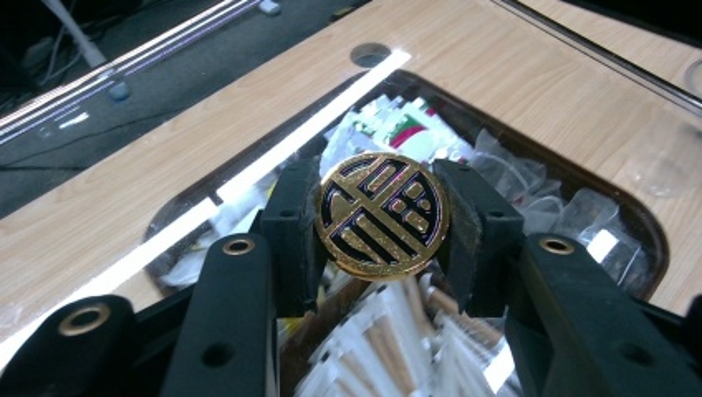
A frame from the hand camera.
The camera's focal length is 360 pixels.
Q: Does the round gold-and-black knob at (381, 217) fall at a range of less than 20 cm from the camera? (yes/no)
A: Yes
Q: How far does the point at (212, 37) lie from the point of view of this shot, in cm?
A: I'd estimate 165 cm.
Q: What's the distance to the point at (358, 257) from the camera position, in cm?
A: It's 9 cm away.
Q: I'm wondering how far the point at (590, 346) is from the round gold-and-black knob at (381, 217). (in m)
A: About 0.06 m apart.
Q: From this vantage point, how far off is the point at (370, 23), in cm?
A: I'd say 47 cm.
